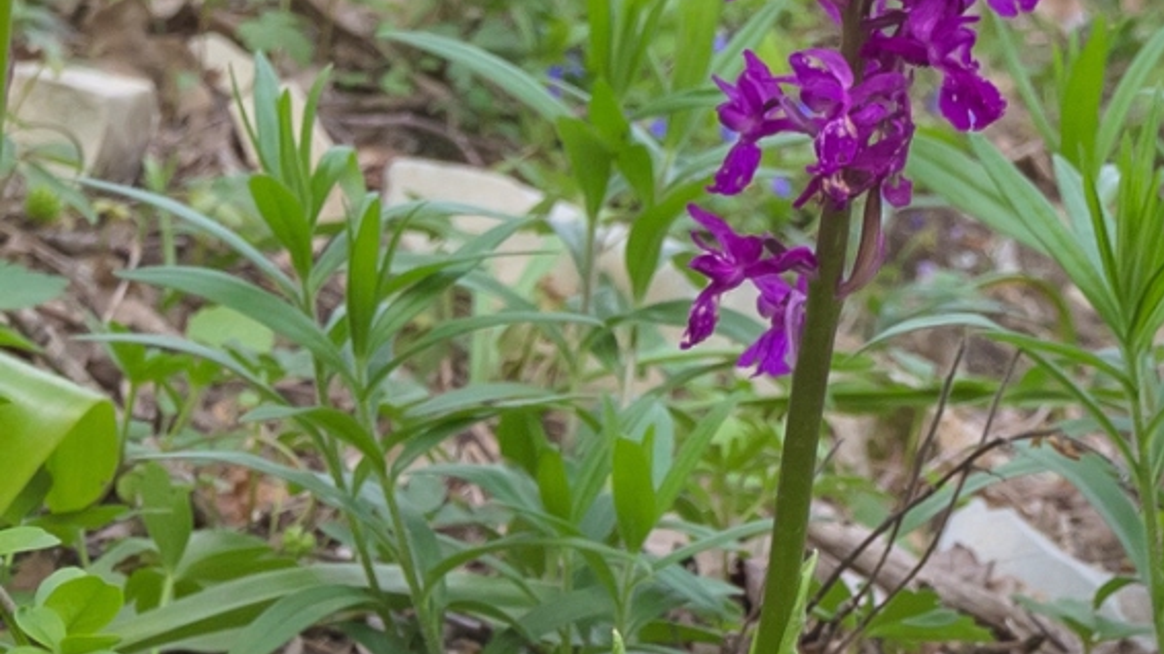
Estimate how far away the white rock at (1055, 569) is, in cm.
112.4
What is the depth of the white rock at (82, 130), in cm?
126.7
